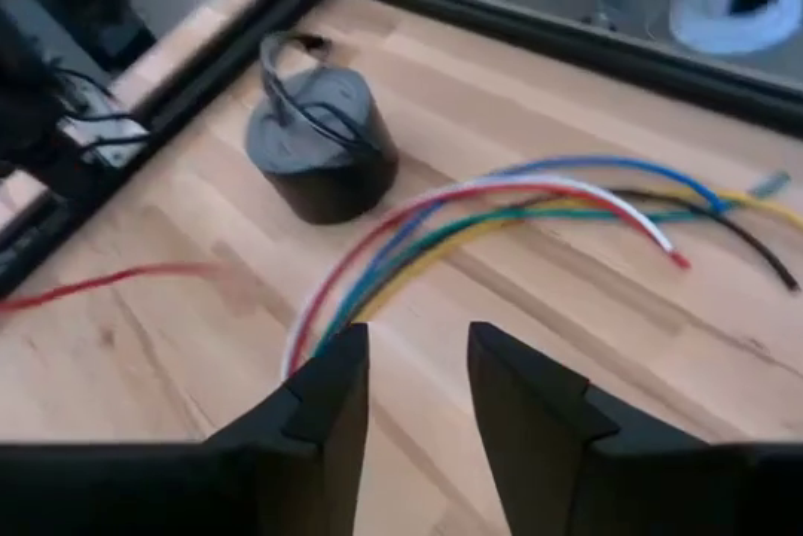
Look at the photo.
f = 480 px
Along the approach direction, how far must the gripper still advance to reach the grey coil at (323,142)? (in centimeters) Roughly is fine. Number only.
25
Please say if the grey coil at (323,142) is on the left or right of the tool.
left
